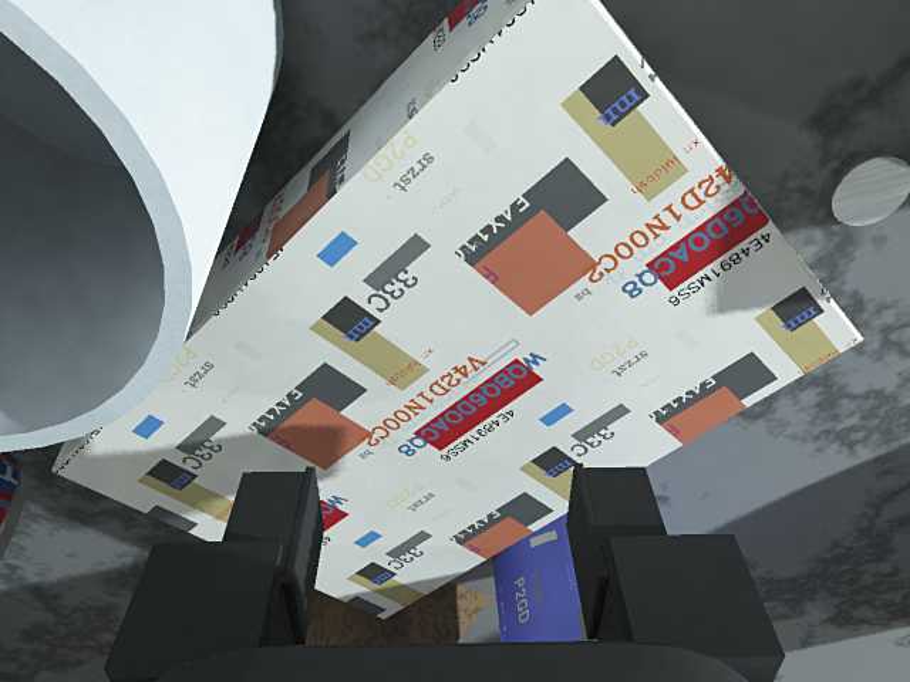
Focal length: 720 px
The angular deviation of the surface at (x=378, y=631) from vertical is 0°.
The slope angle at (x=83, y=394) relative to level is 90°.
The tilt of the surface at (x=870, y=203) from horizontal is 0°.
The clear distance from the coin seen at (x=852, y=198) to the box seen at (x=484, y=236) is 1 centimeter.
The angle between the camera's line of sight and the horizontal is 50°.
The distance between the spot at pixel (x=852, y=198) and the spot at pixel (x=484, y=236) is 10 centimeters.
